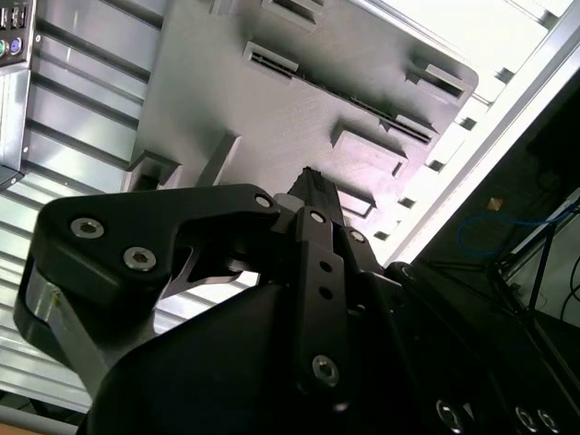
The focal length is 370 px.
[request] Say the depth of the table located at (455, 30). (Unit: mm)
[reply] 245 millimetres
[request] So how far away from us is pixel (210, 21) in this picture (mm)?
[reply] 243 millimetres
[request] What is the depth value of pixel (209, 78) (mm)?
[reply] 262 millimetres
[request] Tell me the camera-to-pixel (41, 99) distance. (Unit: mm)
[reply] 280 millimetres
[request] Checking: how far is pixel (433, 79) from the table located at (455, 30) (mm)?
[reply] 39 millimetres
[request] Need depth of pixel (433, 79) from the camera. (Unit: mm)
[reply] 240 millimetres
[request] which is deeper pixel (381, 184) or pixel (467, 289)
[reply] pixel (467, 289)
